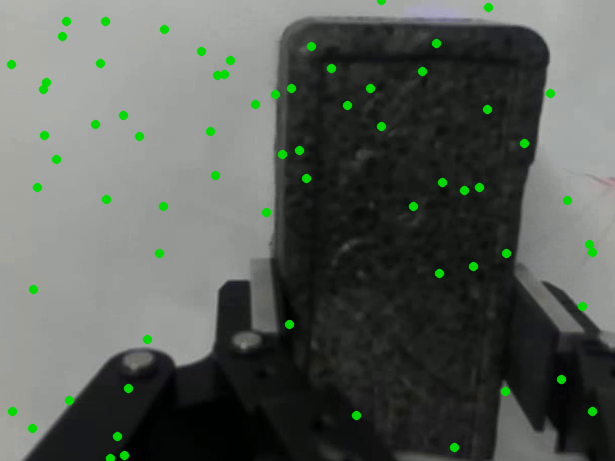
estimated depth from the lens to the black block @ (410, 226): 0.143 meters.
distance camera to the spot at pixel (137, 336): 0.188 meters.
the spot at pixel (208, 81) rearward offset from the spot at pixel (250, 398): 0.066 meters.
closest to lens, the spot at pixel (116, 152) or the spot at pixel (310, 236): The spot at pixel (310, 236).
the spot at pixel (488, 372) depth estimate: 0.156 meters.
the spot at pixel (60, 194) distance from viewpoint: 0.172 meters.
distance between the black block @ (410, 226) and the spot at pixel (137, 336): 0.086 meters.
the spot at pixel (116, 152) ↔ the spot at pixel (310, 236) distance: 0.063 meters.
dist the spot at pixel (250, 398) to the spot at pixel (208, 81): 0.094 meters.
